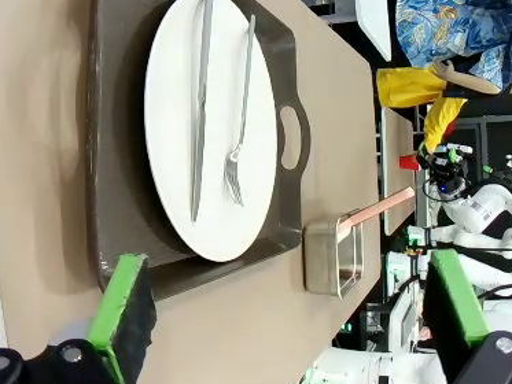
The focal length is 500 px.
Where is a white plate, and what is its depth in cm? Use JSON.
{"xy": [224, 229], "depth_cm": 46.4}
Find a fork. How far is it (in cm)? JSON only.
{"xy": [231, 168], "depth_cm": 49.3}
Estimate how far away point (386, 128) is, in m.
2.236
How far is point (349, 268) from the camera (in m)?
0.851
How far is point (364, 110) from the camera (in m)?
1.227
